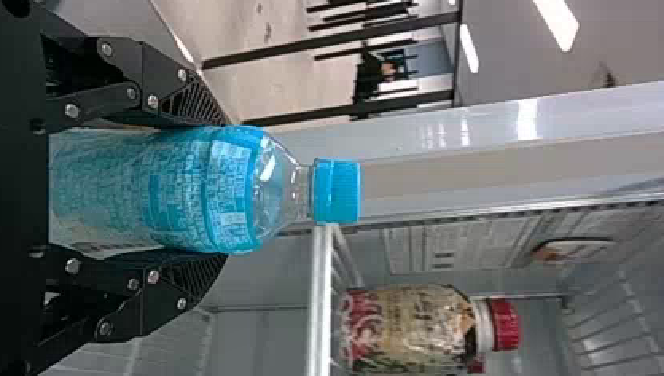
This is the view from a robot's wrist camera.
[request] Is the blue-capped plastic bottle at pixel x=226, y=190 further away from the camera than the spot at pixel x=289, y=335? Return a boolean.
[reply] false
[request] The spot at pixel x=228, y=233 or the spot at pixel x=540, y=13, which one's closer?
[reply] the spot at pixel x=228, y=233
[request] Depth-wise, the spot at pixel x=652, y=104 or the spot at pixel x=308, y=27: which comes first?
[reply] the spot at pixel x=652, y=104
